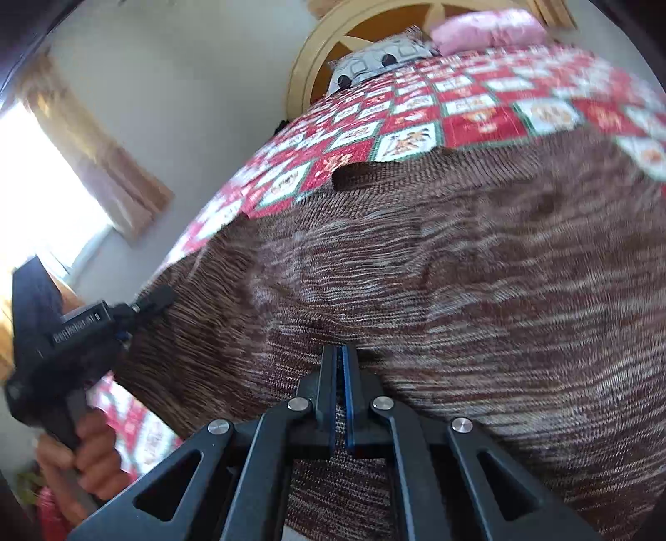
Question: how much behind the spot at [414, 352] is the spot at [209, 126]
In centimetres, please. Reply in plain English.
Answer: 133.7 cm, approximately.

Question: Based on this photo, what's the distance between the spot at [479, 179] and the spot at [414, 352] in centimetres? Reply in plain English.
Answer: Approximately 12.3 cm.

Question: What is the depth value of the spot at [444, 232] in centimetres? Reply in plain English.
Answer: 13.4 cm.

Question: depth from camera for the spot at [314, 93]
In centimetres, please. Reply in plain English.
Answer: The camera is 133.1 cm from the spot at [314, 93].

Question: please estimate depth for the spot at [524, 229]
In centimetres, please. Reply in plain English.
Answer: Approximately 10.3 cm.

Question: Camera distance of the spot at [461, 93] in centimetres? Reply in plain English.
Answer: Close to 29.7 cm.

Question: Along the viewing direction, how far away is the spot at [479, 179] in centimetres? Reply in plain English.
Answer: 14.1 cm, roughly.

